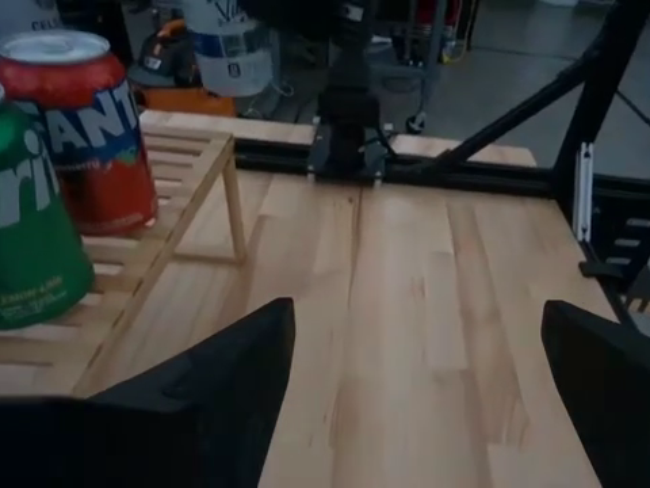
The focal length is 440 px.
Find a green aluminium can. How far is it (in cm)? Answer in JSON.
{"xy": [25, 275], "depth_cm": 22.0}
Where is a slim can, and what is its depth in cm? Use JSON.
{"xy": [64, 82], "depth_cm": 24.0}
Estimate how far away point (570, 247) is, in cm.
65.5
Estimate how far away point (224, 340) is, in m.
0.079
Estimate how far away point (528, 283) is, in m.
0.580
